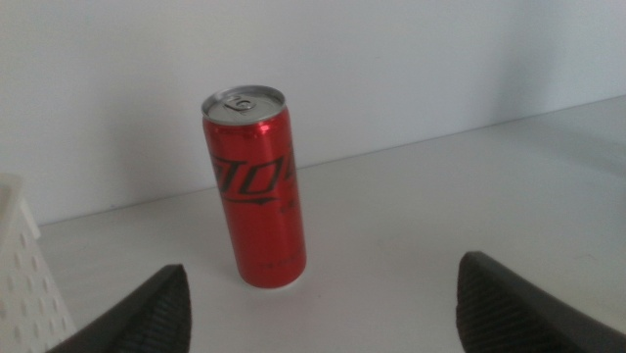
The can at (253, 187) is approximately 5 cm in width.
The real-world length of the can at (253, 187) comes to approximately 15 cm.
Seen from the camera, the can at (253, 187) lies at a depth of 28 cm.
